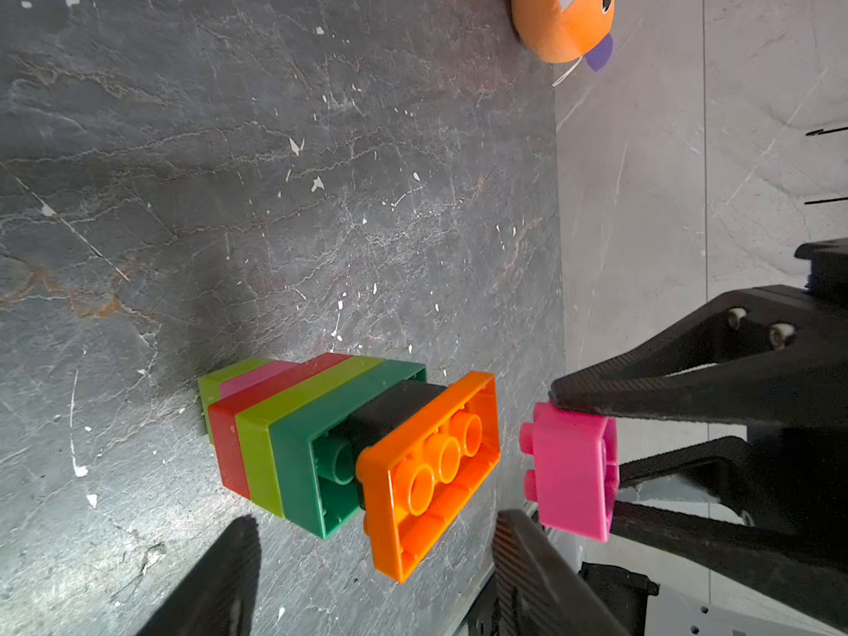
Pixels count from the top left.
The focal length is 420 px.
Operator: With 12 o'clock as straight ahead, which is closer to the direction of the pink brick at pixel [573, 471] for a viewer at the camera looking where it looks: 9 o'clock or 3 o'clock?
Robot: 3 o'clock
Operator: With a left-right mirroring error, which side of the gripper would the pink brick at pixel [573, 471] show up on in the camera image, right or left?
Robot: left
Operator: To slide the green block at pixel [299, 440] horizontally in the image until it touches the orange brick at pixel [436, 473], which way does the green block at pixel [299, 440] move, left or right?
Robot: right
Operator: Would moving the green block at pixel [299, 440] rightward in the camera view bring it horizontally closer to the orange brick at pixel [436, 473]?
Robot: yes
